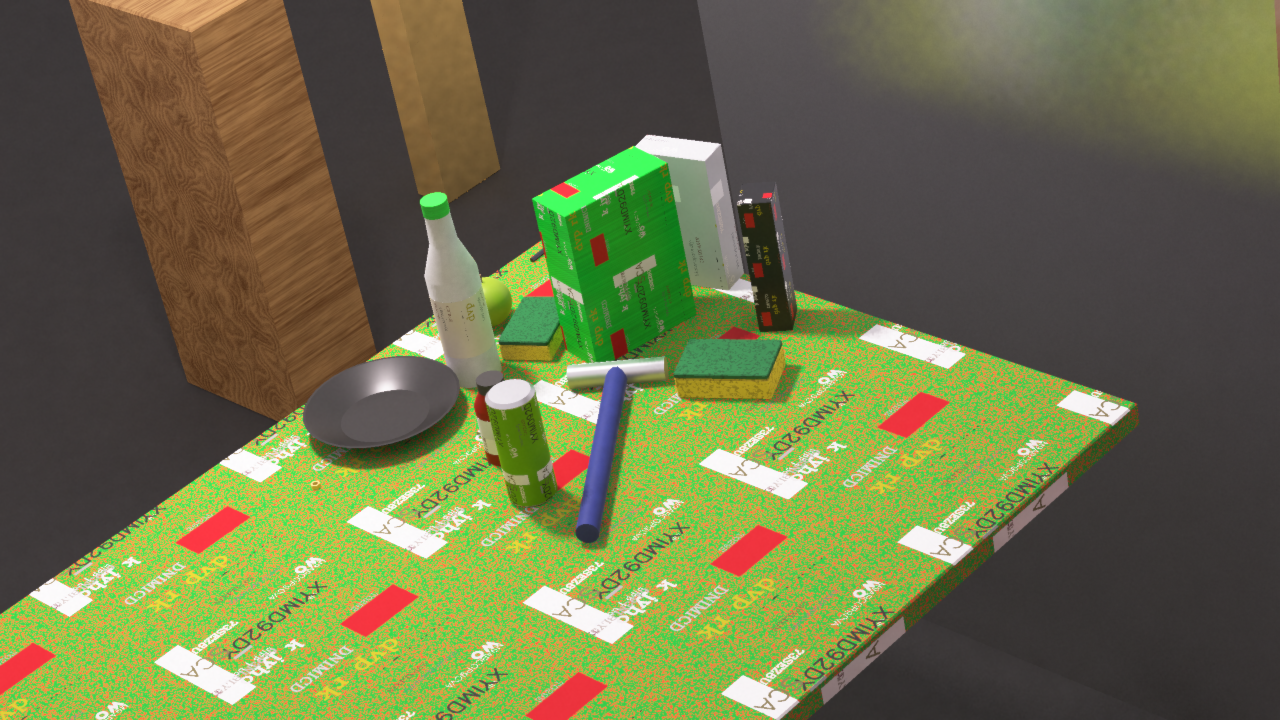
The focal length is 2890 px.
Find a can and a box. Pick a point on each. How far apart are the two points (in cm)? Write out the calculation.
Can: at (521, 443), depth ≈ 300.6 cm
Box: at (615, 256), depth ≈ 321.1 cm
Gap in the image plane ≈ 22.3 cm
Depth gap = 321.1 − 300.6 = 20.5 cm
Total distance = √(gap in the image plane² + depth gap²) = √(22.3² + 20.5²) = 30.3 cm
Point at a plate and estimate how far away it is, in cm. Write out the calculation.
Location: (381, 402)
Opposite edges: (303, 421), (458, 382)
Apparent span = √((458 − 303)² + (421 − 382)²) = 160 px
Actual span ≈ 17.9 cm
Depth = focal length × actual span ÷ apparent span = 2890 × 17.9 ÷ 160 = 323.3 cm
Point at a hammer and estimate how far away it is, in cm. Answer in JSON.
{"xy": [607, 427], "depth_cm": 311.2}
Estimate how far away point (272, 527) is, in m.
3.11
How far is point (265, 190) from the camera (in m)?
4.42
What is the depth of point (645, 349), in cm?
327.4
